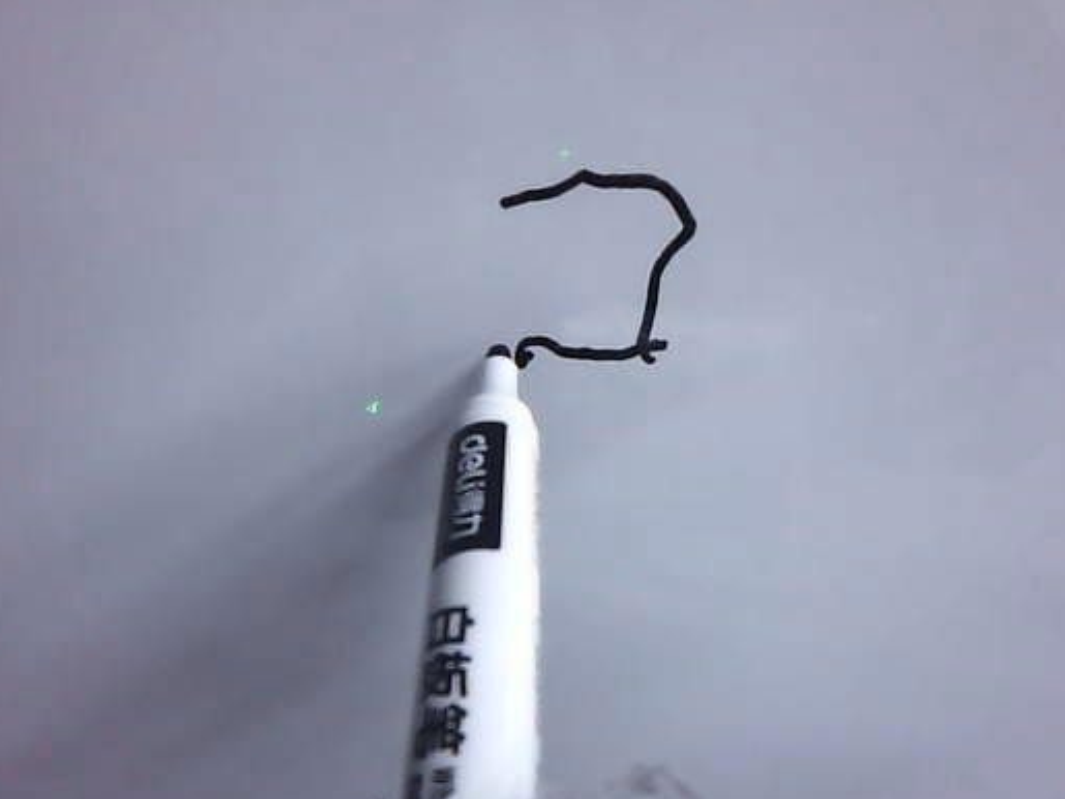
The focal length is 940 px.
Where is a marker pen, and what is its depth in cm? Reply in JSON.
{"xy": [472, 754], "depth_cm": 9.5}
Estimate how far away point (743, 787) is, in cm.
19.3
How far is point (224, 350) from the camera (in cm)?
18.4
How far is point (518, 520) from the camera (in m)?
0.124
